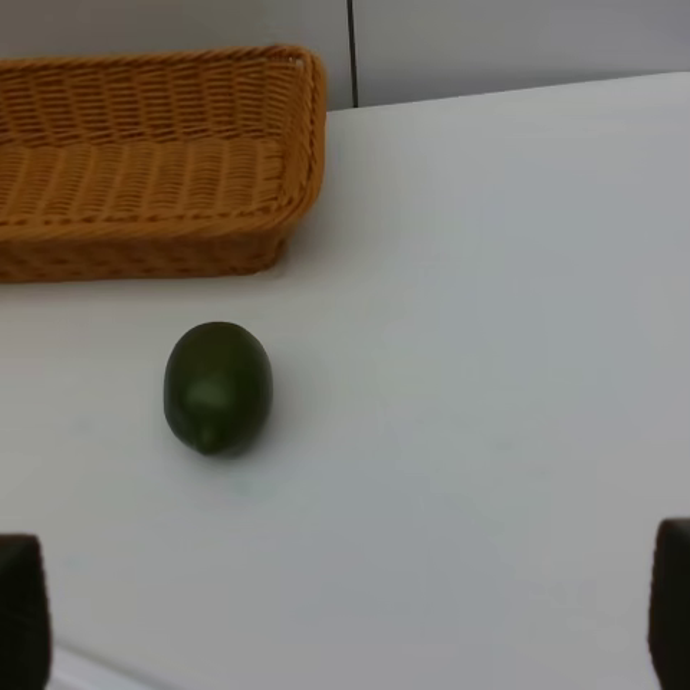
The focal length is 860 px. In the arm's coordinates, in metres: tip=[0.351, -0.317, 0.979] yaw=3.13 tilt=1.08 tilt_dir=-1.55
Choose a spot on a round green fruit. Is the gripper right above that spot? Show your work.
Round green fruit: pixel (217, 385)
Going straight down, the gripper lands: below the image
Error right in the image ~ -0.066 m
Error up in the image ~ 0.199 m
Image right, in the arm's axes = (cos(yaw), sin(yaw)) = (cos(3.13), sin(3.13)) = (-1.000, 0.012)
Image up, in the arm's axes = (-sin(yaw), cos(yaw)) = (-0.012, -1.000)
Move = error right * image right + error up * image up = -0.066 * (-1.000, 0.012) + 0.199 * (-0.012, -1.000) = (0.064, -0.200) m
Goal = tip + move = (0.351, -0.317) + (0.064, -0.200) = (0.415, -0.517) m
Distance to move = sqrt(0.064**2 + (-0.200)**2) = 0.210 m
Lined up (within 0.02 m)? 0.210 >= 0.02, so no
